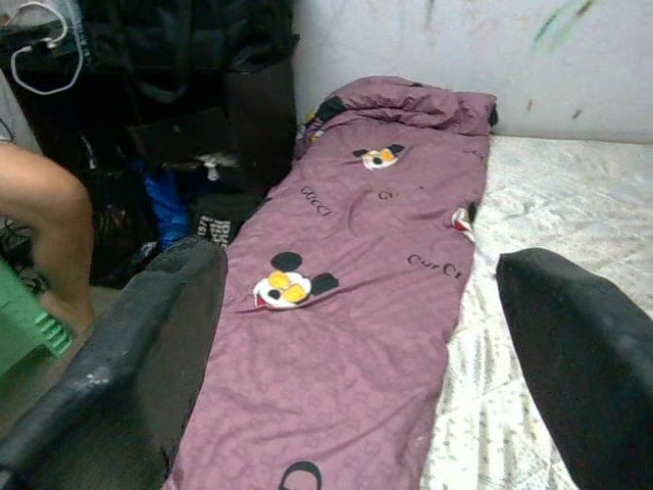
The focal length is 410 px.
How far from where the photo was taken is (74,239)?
0.883 metres

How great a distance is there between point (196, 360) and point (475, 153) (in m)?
1.026

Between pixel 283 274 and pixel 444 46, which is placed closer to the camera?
pixel 283 274

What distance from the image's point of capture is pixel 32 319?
40.34 inches

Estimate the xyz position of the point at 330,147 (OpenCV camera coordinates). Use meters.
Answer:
(0.010, -0.243, 1.093)

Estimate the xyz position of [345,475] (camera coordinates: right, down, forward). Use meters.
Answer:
(0.020, 0.240, 0.424)

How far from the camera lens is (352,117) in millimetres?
1197

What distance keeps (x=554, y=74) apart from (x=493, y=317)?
30.95 inches

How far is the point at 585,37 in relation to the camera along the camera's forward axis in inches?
39.73

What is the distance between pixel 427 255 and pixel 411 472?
0.368 metres

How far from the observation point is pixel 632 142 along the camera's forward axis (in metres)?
1.094

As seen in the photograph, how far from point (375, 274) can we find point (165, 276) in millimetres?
626

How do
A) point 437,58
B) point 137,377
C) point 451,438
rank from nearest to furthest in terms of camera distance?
1. point 137,377
2. point 451,438
3. point 437,58

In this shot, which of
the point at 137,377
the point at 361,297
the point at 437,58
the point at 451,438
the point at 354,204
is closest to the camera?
the point at 137,377

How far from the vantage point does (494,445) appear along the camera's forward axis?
0.465 metres

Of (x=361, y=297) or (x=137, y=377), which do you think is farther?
(x=361, y=297)

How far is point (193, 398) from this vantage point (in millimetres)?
83

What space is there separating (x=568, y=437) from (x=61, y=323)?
125.4 cm

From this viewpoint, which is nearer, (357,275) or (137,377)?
(137,377)

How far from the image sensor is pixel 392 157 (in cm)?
101.1

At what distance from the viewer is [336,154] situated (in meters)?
1.049

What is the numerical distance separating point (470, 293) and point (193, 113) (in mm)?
786

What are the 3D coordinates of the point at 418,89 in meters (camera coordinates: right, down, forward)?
(0.254, -0.413, 1.140)
